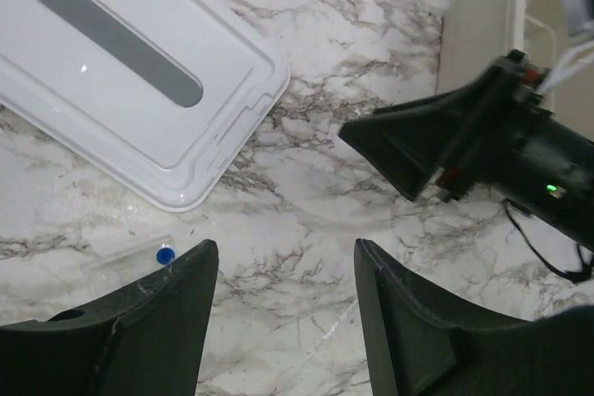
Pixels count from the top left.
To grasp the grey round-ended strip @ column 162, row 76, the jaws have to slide left.
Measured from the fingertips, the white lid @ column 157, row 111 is twenty-six centimetres away.
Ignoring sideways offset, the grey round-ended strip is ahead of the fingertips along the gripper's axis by twenty-four centimetres.
